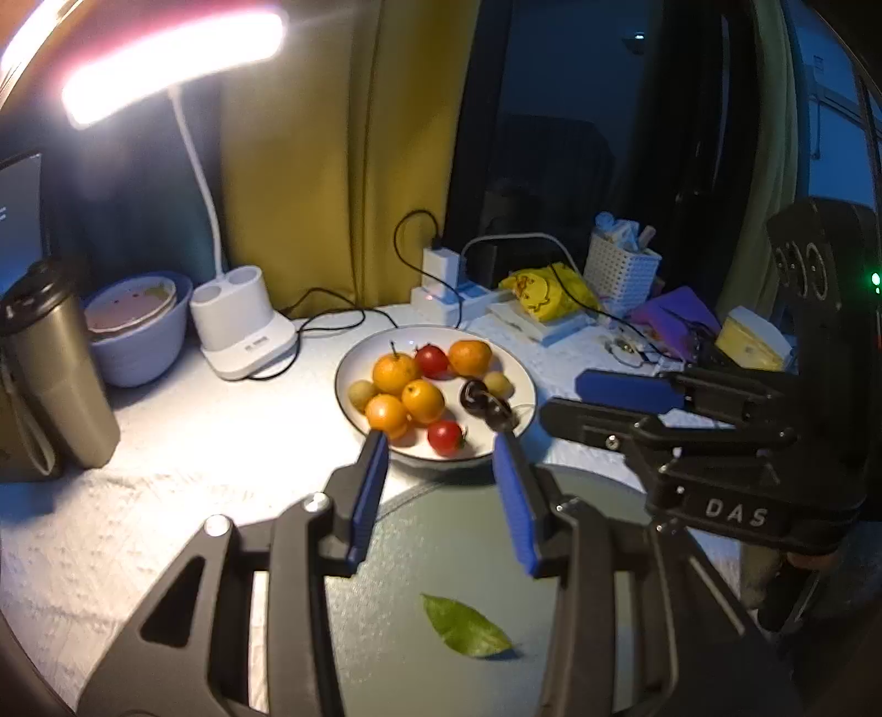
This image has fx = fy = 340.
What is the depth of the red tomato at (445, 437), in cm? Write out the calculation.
Actual span ≈ 2.6 cm
Edges: (430, 445), (461, 430)
Span in pixels = √((461 − 430)² + (445 − 430)²) = 34 px
Depth = focal length × actual span / span in pixels = 340 × 2.6 / 34 = 26.0 cm
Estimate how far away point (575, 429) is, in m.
0.13
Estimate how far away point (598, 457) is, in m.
0.27
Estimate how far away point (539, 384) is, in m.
0.34
